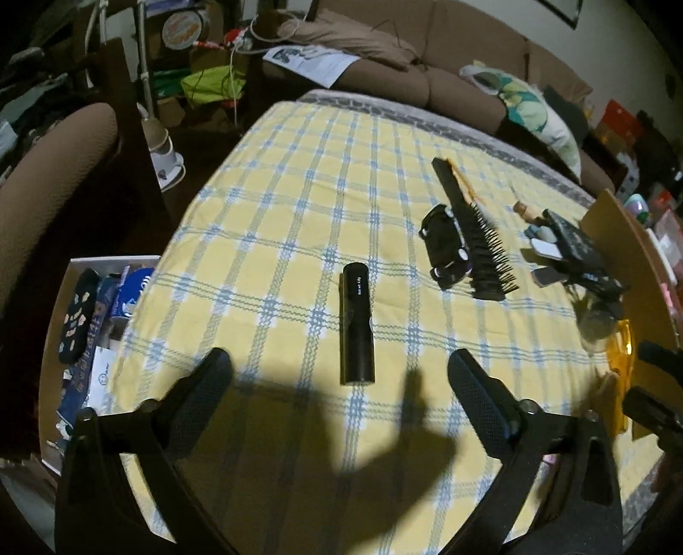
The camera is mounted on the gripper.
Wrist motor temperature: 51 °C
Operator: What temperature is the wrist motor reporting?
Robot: The wrist motor is reporting 51 °C.
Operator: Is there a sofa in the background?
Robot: Yes, a brown one.
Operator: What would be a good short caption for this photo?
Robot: Gripper facing a black cylinder on a checked cloth
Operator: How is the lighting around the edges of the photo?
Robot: Dim, with dark corners.
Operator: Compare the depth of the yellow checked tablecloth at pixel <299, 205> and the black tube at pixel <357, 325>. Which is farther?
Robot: the yellow checked tablecloth
